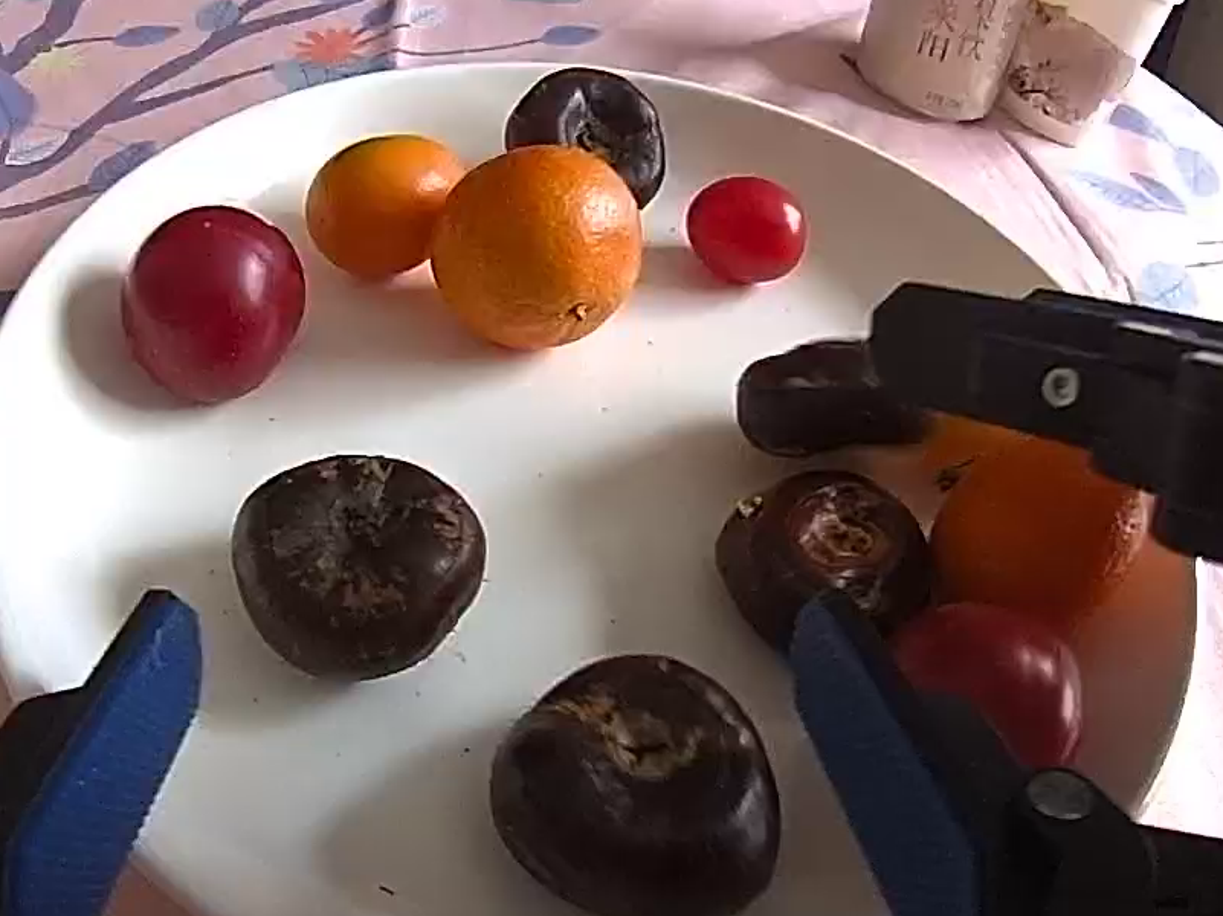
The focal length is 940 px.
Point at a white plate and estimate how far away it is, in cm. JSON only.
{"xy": [324, 817], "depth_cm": 13.4}
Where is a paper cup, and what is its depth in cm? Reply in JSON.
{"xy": [1097, 5], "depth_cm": 30.4}
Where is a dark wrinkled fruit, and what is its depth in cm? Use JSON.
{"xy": [629, 790], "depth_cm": 12.4}
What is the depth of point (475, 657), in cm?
16.3
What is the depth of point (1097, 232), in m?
0.300
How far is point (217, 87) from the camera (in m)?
0.316
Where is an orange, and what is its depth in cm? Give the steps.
Location: (536, 252)
Opposite edges: (432, 247), (642, 247)
Span in the image = 642 − 432 = 210 px
Real span ≈ 4.6 cm
Distance = focal length × real span / span in the image = 940 × 4.6 / 210 = 20.6 cm
